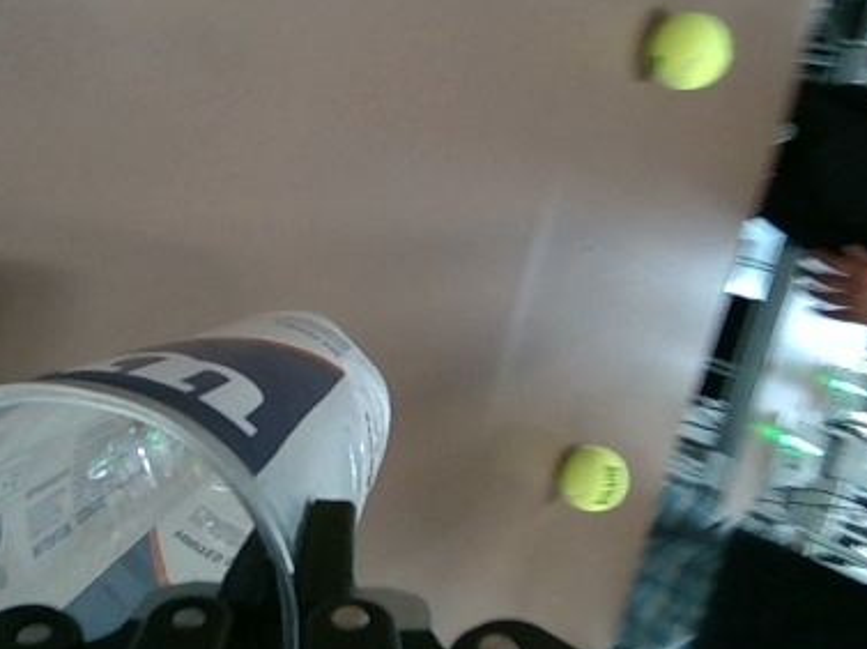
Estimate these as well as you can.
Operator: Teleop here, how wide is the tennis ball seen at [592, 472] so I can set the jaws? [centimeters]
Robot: 7.2
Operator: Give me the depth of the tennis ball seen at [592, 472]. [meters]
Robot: 0.934
